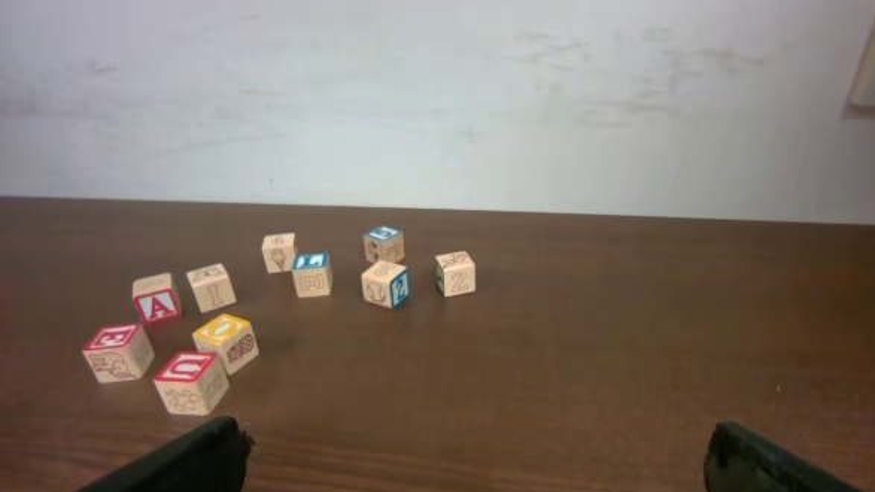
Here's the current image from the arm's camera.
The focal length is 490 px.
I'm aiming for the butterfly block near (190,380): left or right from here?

Confirmed: left.

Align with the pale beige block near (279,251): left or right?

Pretty sure it's left.

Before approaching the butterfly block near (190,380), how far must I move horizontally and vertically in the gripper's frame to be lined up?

To line the gripper up with the butterfly block near (190,380) in its own frame, it should move 18.6 centimetres to the left and 12.7 centimetres down.

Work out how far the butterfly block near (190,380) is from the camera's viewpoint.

The depth is 31.4 centimetres.

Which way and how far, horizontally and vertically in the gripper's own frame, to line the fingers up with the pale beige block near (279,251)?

You'd move 19.7 centimetres to the left and 11.6 centimetres down.

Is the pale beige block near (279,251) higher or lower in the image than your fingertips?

The pale beige block near (279,251) is higher in the image.

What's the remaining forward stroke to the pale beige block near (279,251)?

Approximately 37.5 centimetres.

